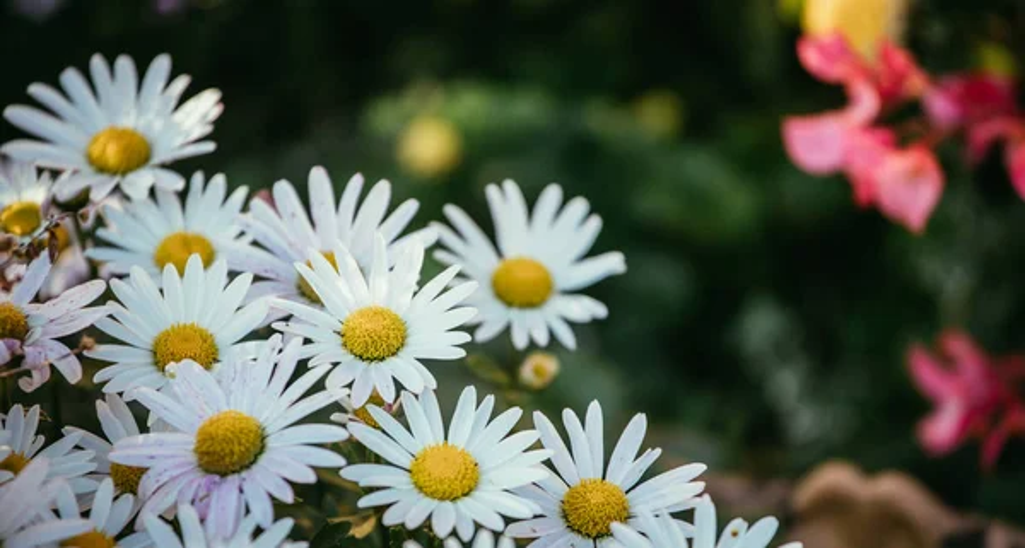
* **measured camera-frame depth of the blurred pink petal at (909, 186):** 20.6 inches
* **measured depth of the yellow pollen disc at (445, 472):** 14.1 inches
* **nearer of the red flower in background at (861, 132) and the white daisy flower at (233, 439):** the white daisy flower
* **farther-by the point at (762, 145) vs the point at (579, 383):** 6.6 inches
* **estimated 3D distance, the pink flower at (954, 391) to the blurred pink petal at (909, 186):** 3.9 inches
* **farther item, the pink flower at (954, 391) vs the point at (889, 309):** the point at (889, 309)
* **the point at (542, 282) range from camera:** 16.7 inches
